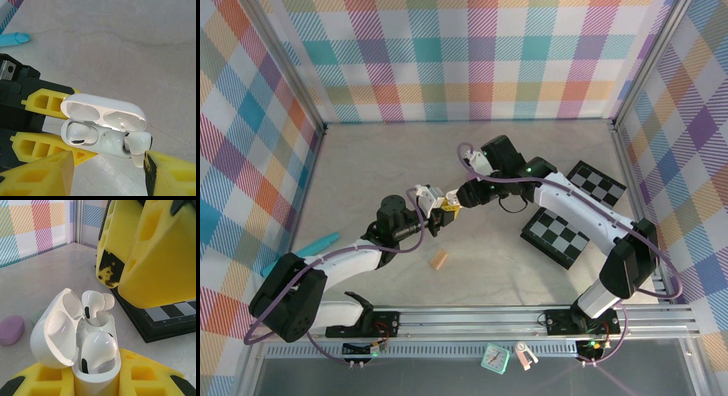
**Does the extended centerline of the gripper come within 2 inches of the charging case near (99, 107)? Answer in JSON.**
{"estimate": true}

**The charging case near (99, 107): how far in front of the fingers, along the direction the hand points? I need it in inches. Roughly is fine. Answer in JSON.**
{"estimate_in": 1}

